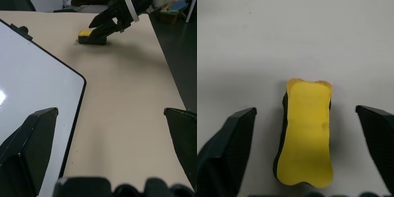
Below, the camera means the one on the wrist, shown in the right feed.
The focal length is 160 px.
Looking through the camera, the eraser at (305, 139) is about 104 mm away.
The spot at (324, 169) has a depth from the camera of 98 mm.
A string stretched from the eraser at (305, 139) to the spot at (220, 150) would measure 57 mm.
In camera coordinates, the spot at (220, 150) has a depth of 60 mm.
Measured from the camera, the spot at (314, 141) is 104 mm away.
In the comparison between the spot at (296, 92) and the spot at (296, 176), the closer to the camera is the spot at (296, 176).
Straight-line distance, the spot at (296, 176) to the spot at (296, 92): 56 mm.
From the camera, the spot at (255, 92) is more distant than the spot at (371, 119) by 49 mm.
